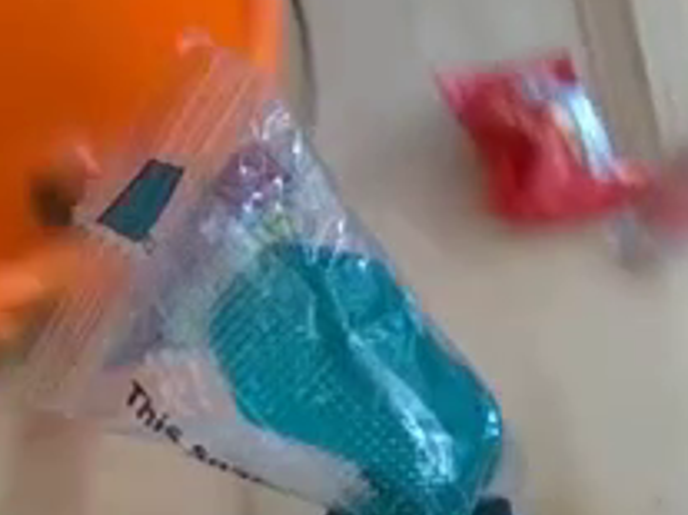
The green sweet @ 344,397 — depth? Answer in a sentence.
The distance between the lens and the green sweet @ 344,397 is 9.9 centimeters.
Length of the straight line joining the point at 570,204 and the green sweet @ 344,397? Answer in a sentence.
The distance of the point at 570,204 from the green sweet @ 344,397 is about 31.4 centimeters.
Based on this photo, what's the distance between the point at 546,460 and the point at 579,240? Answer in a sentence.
The distance from the point at 546,460 to the point at 579,240 is 8.7 centimeters.
